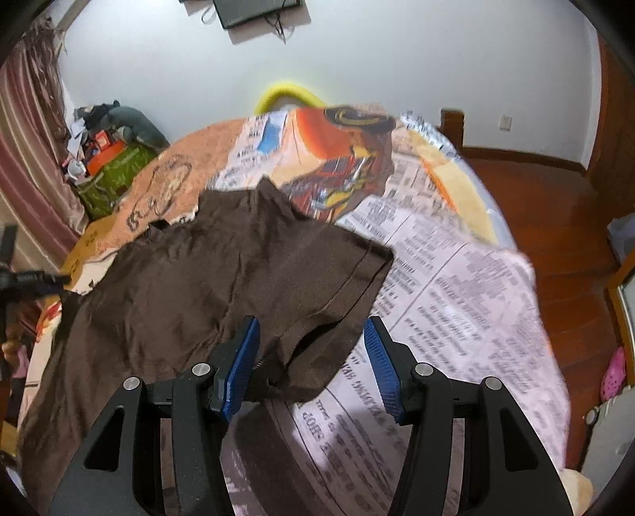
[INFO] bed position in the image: [457, 302]
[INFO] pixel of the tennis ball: No tennis ball in this image.
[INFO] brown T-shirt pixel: [222, 278]
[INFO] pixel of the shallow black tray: Not visible.
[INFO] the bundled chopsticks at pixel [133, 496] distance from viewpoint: No bundled chopsticks in this image.
